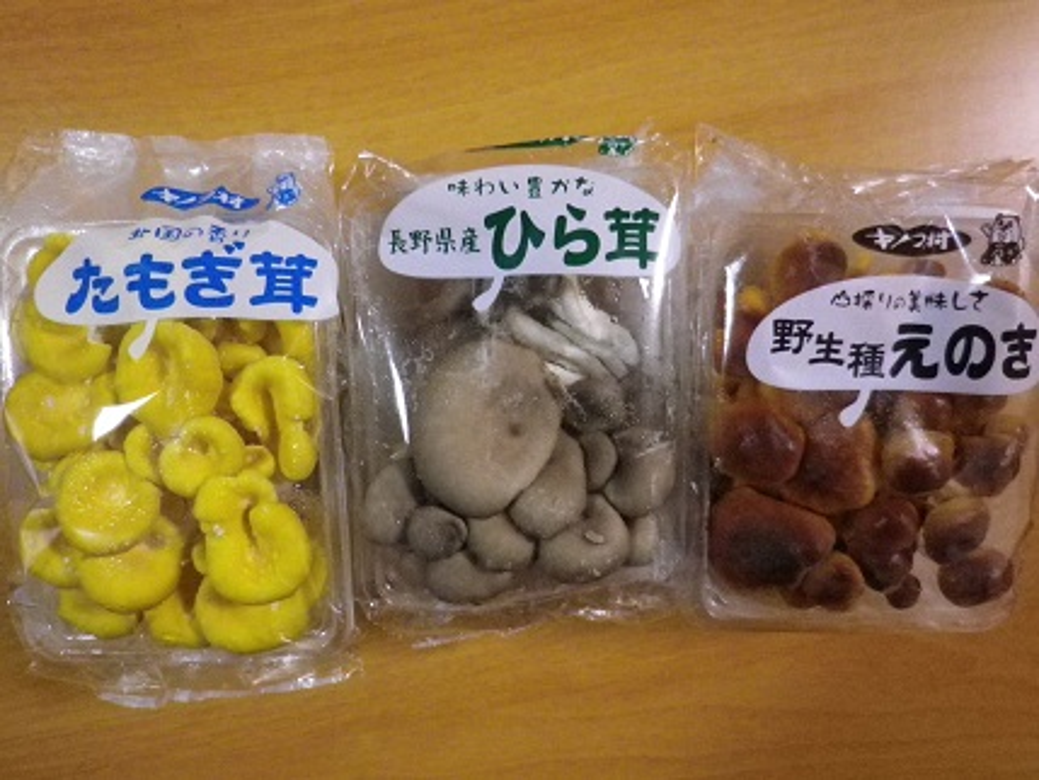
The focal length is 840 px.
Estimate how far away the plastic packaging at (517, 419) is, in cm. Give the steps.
Edge pixels: (517, 141), (517, 627)
True span: about 17.5 cm
Span in the image = 627 - 141 = 486 px
Distance from the camera = focal length * true span / span in the image = 840 * 17.5 / 486 = 30.2 cm
